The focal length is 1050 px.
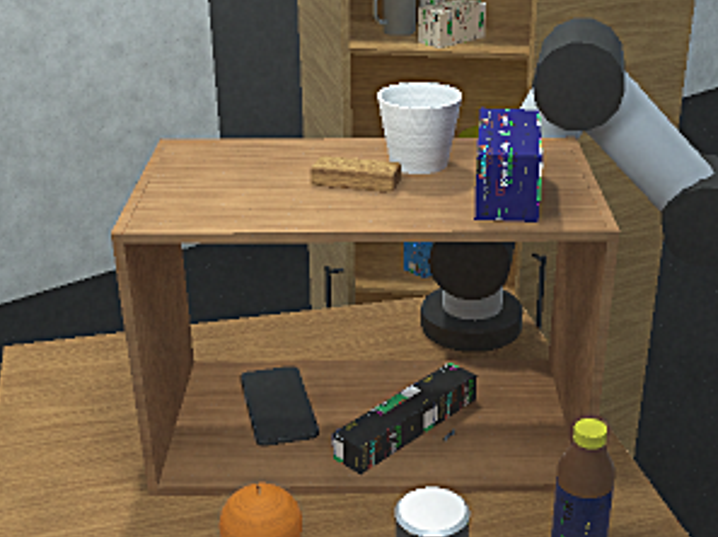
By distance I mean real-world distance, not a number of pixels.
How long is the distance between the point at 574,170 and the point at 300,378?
42.5 centimetres

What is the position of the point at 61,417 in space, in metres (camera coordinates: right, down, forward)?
(-0.354, 0.178, 1.267)

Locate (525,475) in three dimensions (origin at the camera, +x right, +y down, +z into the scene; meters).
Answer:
(0.181, 0.225, 1.132)

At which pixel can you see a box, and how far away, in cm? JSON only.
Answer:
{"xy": [404, 417], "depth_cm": 117.1}

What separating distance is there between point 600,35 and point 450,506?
23.80 inches

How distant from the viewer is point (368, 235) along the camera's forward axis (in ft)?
3.243

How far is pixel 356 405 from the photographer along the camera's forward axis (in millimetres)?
1259

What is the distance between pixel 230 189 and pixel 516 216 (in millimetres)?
293

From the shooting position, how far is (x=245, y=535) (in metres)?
0.992

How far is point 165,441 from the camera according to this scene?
3.844ft

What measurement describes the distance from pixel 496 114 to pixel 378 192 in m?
0.144

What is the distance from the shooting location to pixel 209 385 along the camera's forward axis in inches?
51.30

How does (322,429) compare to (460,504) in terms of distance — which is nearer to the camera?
(460,504)

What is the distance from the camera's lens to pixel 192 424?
123.0 centimetres

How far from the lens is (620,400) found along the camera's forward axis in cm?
228.5

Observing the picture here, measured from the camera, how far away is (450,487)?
112.1cm

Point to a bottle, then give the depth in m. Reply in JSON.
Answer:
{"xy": [583, 499], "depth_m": 0.974}

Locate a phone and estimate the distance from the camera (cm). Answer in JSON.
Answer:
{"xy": [279, 405], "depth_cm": 124.8}
